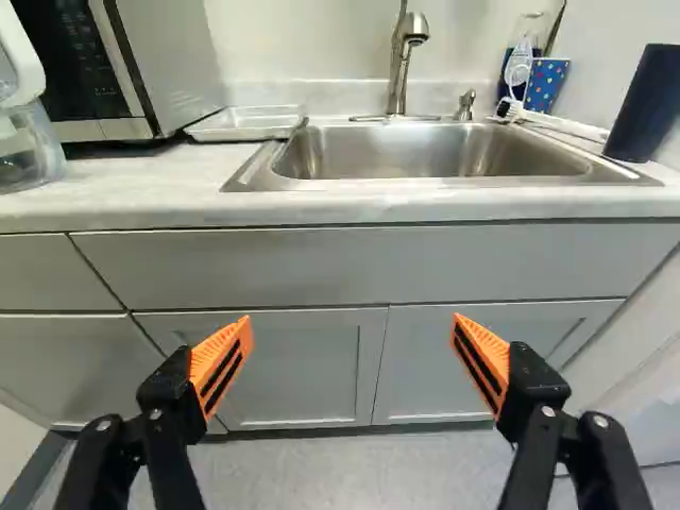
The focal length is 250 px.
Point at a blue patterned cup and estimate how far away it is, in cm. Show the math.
Position in the image: (546, 86)
Opposite edges: (528, 78), (561, 88)
Size in the image = √((561 - 528)² + (88 - 78)²) = 34 px
Real size ≈ 8.6 cm
Depth = focal length × real size / size in the image = 250 × 8.6 / 34 = 63.2 cm
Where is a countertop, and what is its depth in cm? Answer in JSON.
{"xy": [137, 191], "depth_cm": 34.5}
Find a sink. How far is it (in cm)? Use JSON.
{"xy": [414, 151], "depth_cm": 72.1}
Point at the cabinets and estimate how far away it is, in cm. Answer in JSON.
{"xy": [291, 360], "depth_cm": 53.4}
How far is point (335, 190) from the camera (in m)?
0.34
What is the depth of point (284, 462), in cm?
76.6
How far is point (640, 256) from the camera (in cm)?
39.6
